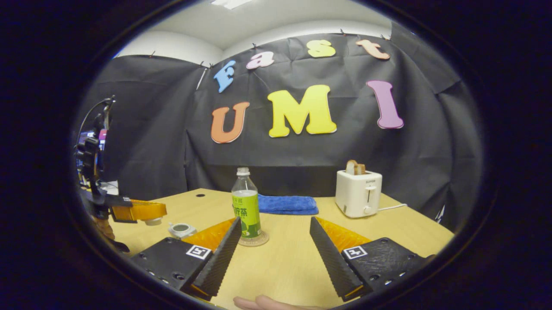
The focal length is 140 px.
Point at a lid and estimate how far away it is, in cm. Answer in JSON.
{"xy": [242, 170], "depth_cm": 31.0}
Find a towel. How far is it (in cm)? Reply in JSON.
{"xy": [305, 207], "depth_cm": 49.3}
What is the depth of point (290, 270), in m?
0.193
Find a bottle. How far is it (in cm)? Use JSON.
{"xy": [244, 190], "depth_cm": 29.1}
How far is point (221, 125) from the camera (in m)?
0.942
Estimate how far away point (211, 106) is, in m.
0.987
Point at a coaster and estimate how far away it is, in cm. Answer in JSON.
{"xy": [255, 241], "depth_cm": 29.3}
